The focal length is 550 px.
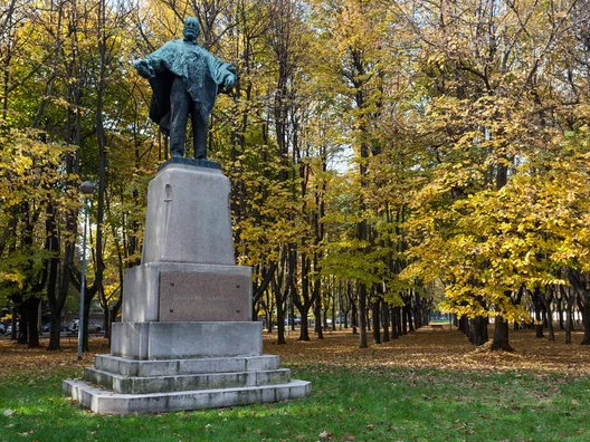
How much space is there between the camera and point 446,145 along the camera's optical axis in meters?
19.4

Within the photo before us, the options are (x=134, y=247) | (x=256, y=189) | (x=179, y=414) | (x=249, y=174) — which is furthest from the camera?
(x=134, y=247)

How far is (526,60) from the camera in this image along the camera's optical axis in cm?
1654

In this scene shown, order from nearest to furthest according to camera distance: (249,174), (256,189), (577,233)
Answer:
(577,233) < (249,174) < (256,189)

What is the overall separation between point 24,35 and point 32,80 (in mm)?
3251

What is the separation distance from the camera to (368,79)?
2498 cm

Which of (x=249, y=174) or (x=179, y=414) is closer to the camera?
(x=179, y=414)

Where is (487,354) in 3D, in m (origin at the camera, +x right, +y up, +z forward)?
(6.23, -4.32, 17.73)

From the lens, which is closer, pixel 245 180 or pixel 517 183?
pixel 517 183

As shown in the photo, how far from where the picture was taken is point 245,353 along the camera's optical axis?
30.2ft

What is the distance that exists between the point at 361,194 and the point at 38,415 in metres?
16.1

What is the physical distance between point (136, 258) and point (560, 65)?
17.9 m

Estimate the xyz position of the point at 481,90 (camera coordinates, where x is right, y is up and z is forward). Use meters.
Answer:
(6.45, 4.51, 18.99)

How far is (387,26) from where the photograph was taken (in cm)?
2245

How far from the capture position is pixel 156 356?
8.45 m

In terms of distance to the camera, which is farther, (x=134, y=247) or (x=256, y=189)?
(x=134, y=247)

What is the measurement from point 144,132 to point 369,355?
16.5m

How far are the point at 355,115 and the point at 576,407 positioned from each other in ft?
57.9

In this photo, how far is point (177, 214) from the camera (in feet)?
30.9

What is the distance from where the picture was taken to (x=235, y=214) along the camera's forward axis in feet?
73.3

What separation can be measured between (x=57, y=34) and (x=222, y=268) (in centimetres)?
1453

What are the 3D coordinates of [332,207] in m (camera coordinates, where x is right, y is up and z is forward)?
(2.31, 0.86, 33.99)

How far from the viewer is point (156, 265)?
8.93 m
